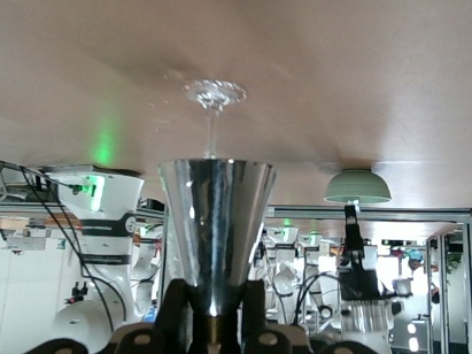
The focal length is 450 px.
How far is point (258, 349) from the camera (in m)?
0.112
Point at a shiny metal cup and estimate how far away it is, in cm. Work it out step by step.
Location: (218, 195)
Opposite edges: (217, 160), (217, 315)
Apparent size = 315 - 160 = 155 px
Real size ≈ 4.8 cm
Depth = focal length * real size / apparent size = 450 * 4.8 / 155 = 13.9 cm
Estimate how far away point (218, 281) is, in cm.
13.8
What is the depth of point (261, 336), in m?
0.119
